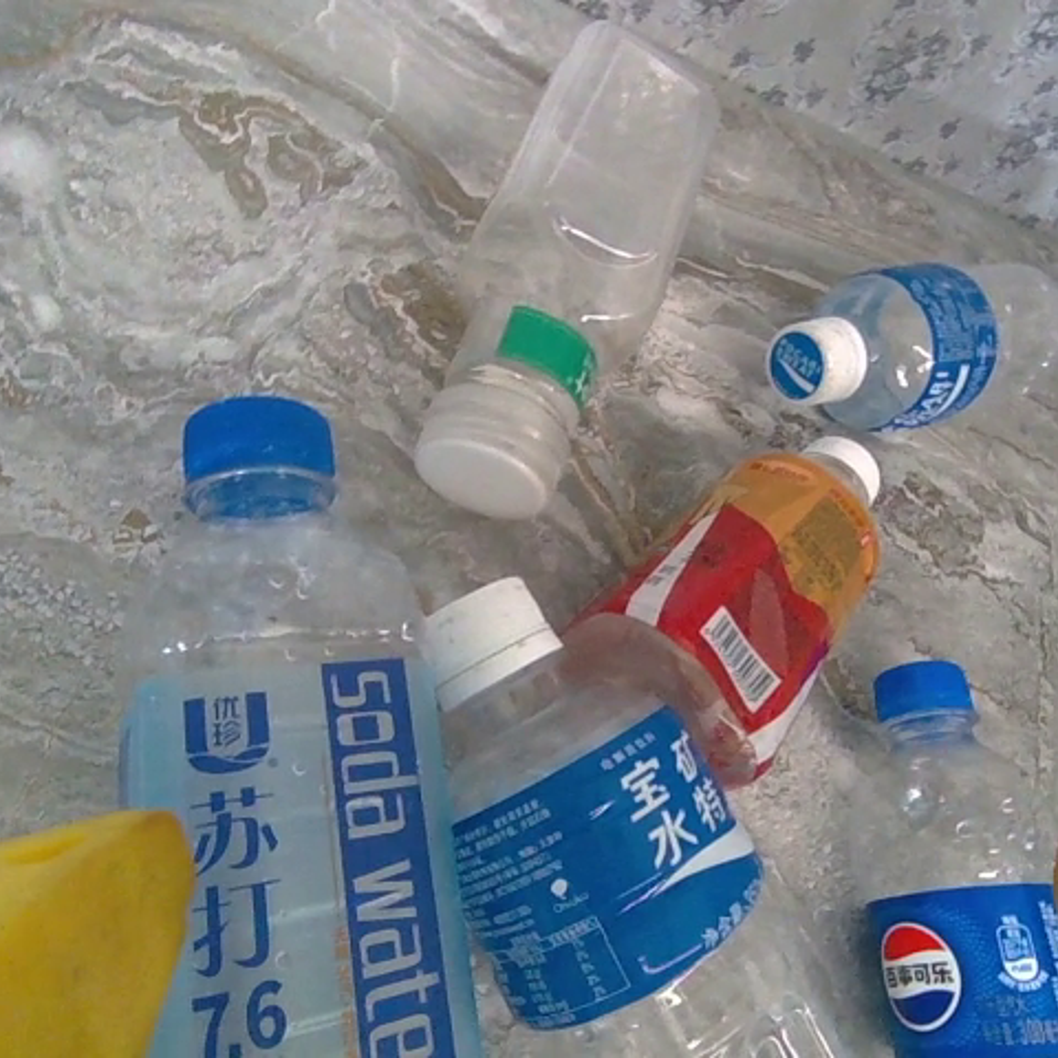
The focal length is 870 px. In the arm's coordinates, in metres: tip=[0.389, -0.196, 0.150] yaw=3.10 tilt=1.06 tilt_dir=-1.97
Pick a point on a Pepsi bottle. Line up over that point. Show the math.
Pepsi bottle: pixel (975, 937)
Going straight down, the gripper lands at: (394, 912)
Gap right in the image ≈ 0.161 m
Gap up in the image ≈ 0.003 m
Image right, in the arm's axes = (cos(yaw), sin(yaw)) = (cos(3.10), sin(3.10)) = (-0.999, 0.042)
Image up, in the arm's axes = (-sin(yaw), cos(yaw)) = (-0.042, -0.999)
Move = gap right * image right + gap up * image up = 0.161 * (-0.999, 0.042) + 0.003 * (-0.042, -0.999) = (-0.161, 0.004) m
Target = tip + move = (0.389, -0.196) + (-0.161, 0.004) = (0.228, -0.192) m
Length of the move = sqrt((-0.161)^2 + 0.004^2) = 0.161 m
Already lined up (within 0.02 m)? 0.161 >= 0.02, so no
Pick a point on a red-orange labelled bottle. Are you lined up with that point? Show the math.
Red-orange labelled bottle: pixel (757, 585)
Going straight down, the gripper lands at: (394, 912)
Gap right in the image ≈ 0.084 m
Gap up in the image ≈ 0.081 m
Image right, in the arm's axes = (cos(yaw), sin(yaw)) = (cos(3.10), sin(3.10)) = (-0.999, 0.042)
Image up, in the arm's axes = (-sin(yaw), cos(yaw)) = (-0.042, -0.999)
Move = gap right * image right + gap up * image up = 0.084 * (-0.999, 0.042) + 0.081 * (-0.042, -0.999) = (-0.087, -0.077) m
Target = tip + move = (0.389, -0.196) + (-0.087, -0.077) = (0.302, -0.273) m
Length of the move = sqrt((-0.087)^2 + (-0.077)^2) = 0.116 m
Lined up (within 0.02 m)? 0.116 >= 0.02, so no
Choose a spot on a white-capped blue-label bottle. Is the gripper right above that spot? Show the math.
White-capped blue-label bottle: pixel (600, 849)
Going straight down, the gripper lands at: (394, 912)
Gap right in the image ≈ 0.038 m
Gap up in the image ≈ 0.014 m
Image right, in the arm's axes = (cos(yaw), sin(yaw)) = (cos(3.10), sin(3.10)) = (-0.999, 0.042)
Image up, in the arm's axes = (-sin(yaw), cos(yaw)) = (-0.042, -0.999)
Move = gap right * image right + gap up * image up = 0.038 * (-0.999, 0.042) + 0.014 * (-0.042, -0.999) = (-0.039, -0.012) m
Target = tip + move = (0.389, -0.196) + (-0.039, -0.012) = (0.350, -0.208) m
Length of the move = sqrt((-0.039)^2 + (-0.012)^2) = 0.041 m
Lined up (within 0.02 m)? 0.041 >= 0.02, so no
